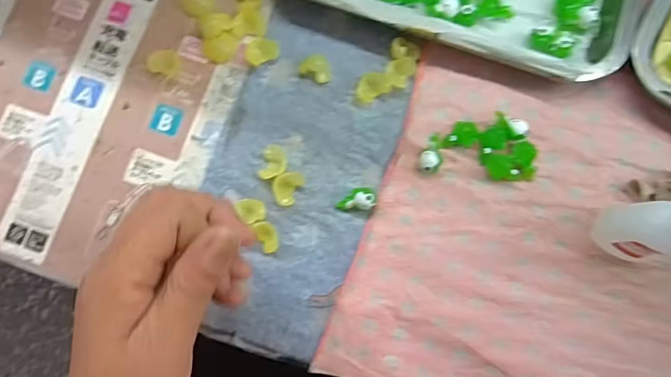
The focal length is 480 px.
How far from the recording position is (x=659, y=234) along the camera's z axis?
27.2 cm

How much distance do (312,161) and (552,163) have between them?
6.59 inches

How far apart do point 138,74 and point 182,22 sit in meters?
0.05

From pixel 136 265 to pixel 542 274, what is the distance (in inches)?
10.03

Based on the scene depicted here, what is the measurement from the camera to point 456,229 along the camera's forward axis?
32.9 centimetres

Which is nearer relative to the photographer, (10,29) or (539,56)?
(539,56)

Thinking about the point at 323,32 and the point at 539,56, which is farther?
the point at 323,32

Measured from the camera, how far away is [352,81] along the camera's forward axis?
13.40 inches

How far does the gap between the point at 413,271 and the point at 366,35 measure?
0.557ft

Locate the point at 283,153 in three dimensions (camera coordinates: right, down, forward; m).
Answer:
(-0.035, -0.024, 0.325)

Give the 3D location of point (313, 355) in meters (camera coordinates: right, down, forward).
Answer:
(-0.015, 0.109, 0.314)

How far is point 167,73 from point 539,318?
11.99 inches

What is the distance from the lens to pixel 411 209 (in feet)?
1.08

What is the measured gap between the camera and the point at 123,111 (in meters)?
0.34

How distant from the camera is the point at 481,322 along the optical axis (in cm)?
32.1

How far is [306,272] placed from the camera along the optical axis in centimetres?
32.1

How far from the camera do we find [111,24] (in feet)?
1.14

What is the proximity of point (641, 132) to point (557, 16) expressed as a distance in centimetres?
10.1

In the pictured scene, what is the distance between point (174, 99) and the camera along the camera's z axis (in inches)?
13.31

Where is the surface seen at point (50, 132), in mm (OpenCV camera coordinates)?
(-197, -39, 334)
